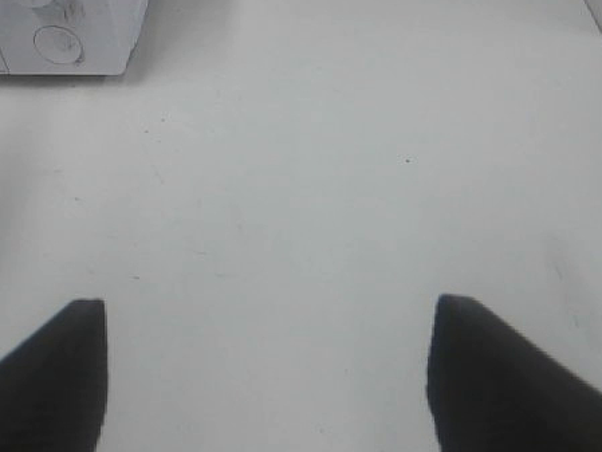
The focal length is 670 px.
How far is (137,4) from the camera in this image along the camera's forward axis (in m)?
0.540

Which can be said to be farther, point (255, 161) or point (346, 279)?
point (255, 161)

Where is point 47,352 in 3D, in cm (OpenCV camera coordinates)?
(-3.5, 1.8, 9.4)

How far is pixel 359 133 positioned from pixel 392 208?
7.6cm

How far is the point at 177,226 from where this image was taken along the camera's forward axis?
17.64 inches

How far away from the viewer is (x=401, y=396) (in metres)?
0.380

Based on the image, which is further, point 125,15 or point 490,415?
point 125,15

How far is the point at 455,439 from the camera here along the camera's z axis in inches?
4.47

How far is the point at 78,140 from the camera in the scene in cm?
49.7

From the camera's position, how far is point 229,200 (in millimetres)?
463

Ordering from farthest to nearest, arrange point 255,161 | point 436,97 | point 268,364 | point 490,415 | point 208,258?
point 436,97 > point 255,161 > point 208,258 > point 268,364 > point 490,415

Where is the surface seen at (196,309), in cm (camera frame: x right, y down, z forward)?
(-6.4, 5.0, 41.0)

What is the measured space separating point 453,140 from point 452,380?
0.411 meters

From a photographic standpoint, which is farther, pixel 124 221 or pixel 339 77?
pixel 339 77

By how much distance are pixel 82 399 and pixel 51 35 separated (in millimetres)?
447

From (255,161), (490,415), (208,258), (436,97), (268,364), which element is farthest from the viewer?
(436,97)

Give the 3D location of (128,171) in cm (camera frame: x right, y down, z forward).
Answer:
(-12.5, -4.0, 47.8)

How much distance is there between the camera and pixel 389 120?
0.516m

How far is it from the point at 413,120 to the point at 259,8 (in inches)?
7.65

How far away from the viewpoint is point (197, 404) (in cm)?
37.4

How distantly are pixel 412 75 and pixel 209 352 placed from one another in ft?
0.952

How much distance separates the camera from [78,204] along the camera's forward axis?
0.459 metres

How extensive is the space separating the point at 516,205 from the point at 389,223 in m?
0.089
